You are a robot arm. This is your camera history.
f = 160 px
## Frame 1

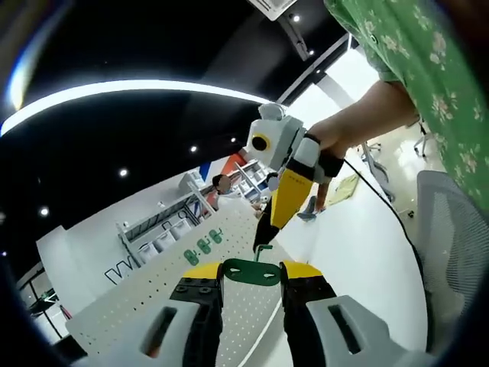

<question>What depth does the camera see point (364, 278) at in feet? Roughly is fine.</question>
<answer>1 foot</answer>
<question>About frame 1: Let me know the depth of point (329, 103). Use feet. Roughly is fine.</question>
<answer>14 feet</answer>
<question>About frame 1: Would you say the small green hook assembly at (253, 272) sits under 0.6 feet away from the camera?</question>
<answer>yep</answer>
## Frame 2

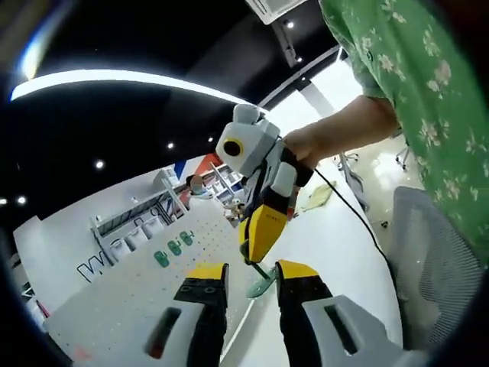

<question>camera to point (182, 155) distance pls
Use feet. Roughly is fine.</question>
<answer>13 feet</answer>
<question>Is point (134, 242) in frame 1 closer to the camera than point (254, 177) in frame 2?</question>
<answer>nope</answer>
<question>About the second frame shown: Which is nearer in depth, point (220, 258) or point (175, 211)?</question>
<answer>point (220, 258)</answer>
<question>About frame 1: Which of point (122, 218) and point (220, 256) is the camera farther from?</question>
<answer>point (122, 218)</answer>
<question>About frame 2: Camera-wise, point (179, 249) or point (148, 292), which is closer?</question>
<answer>point (148, 292)</answer>
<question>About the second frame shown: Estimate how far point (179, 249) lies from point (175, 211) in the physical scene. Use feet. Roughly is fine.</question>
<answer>9 feet</answer>
